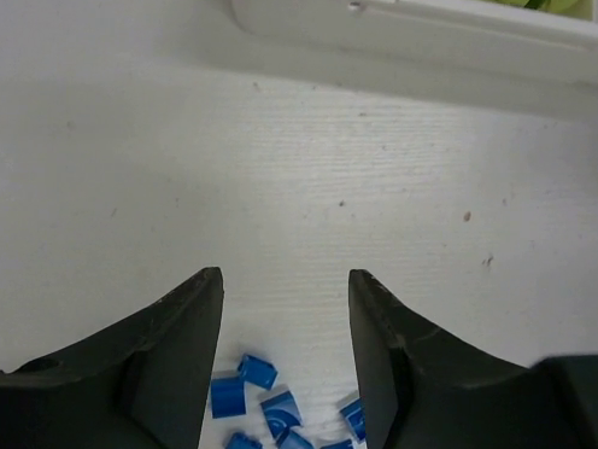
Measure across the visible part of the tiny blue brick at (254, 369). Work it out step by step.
Real size ≈ 1.7 cm
Edges: (240, 364), (275, 378)
Apparent size = sqrt((275 - 240)^2 + (378 - 364)^2) = 38 px
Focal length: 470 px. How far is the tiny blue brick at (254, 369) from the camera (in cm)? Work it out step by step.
Distance = focal length * real size / apparent size = 470 * 1.7 / 38 = 21.0 cm
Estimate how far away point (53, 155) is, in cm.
21.4
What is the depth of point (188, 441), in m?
0.108
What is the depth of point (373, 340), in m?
0.104
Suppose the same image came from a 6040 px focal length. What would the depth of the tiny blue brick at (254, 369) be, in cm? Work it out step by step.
Distance = focal length * real size / apparent size = 6040 * 1.7 / 38 = 270.2 cm
